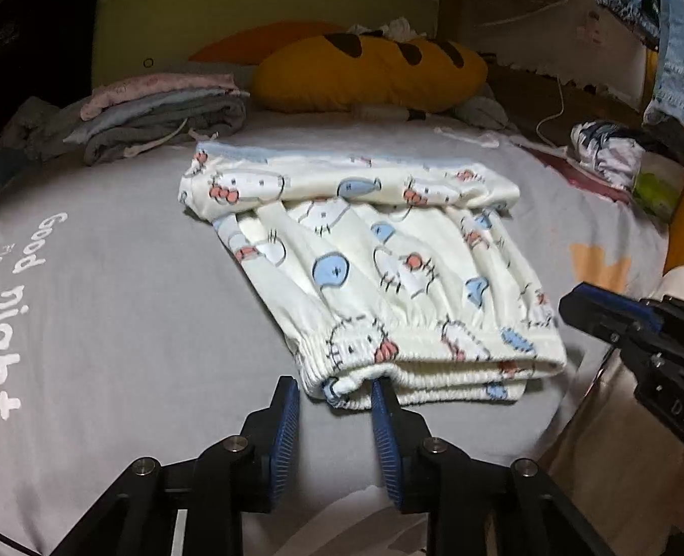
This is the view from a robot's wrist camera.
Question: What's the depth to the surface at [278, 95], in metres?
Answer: The camera is 0.563m from the surface at [278, 95].

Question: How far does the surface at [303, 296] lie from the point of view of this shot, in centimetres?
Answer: The depth is 13.6cm.

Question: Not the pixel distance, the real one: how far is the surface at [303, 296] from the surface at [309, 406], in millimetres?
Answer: I'd say 48mm.

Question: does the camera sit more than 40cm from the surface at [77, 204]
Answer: No

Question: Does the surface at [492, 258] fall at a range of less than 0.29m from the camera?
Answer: Yes

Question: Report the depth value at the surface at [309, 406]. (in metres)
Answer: 0.119m or so.

